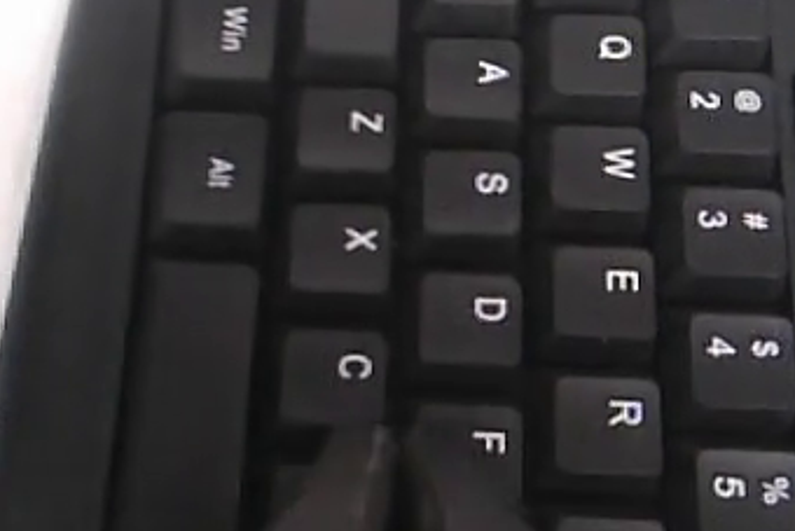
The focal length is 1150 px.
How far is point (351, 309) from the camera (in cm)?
16.6
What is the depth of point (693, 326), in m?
0.163
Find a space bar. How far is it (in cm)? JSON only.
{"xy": [181, 459], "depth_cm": 15.8}
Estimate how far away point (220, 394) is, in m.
0.160
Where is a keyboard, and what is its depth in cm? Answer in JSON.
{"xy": [555, 150], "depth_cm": 17.2}
